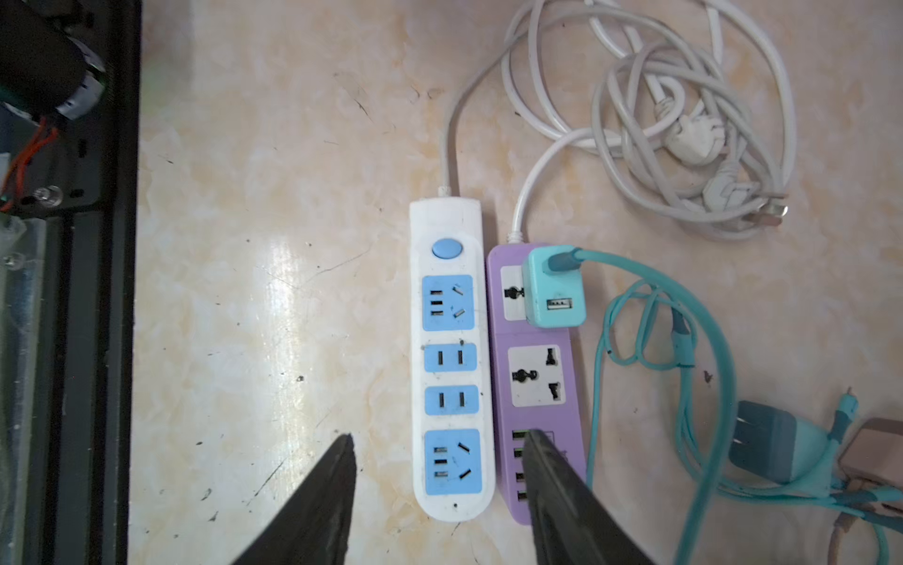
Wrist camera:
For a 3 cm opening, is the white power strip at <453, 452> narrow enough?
no
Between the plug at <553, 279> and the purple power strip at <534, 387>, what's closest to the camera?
the plug
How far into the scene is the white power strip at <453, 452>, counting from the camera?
19.2 cm
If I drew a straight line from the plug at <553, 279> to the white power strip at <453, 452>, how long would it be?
11.5 cm
